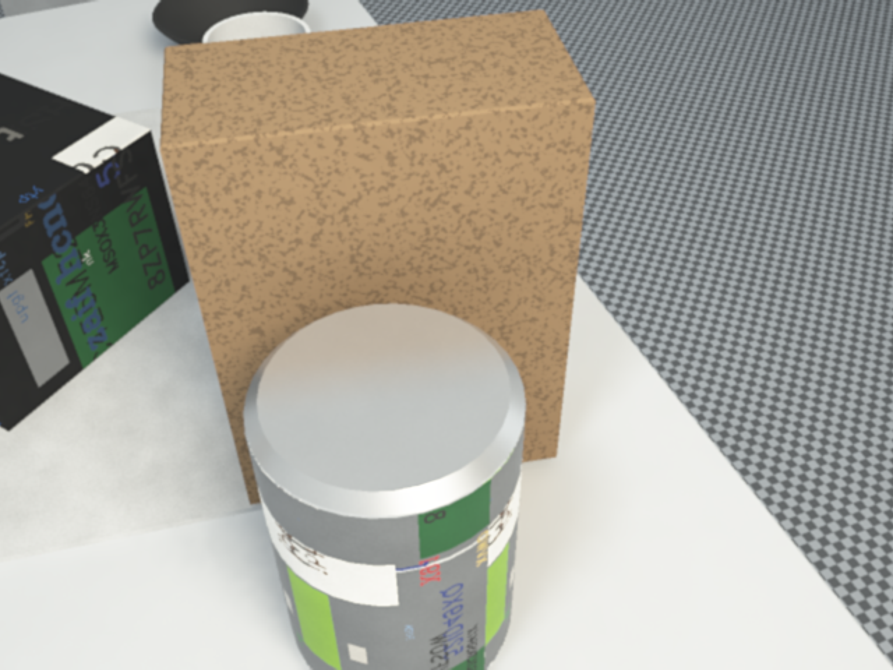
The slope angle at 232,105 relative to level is 0°.
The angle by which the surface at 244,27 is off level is 90°.
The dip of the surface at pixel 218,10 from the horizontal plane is 40°.
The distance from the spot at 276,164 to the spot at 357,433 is 3.0 in.
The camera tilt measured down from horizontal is 44°.
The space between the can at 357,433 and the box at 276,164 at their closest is 0.5 in.
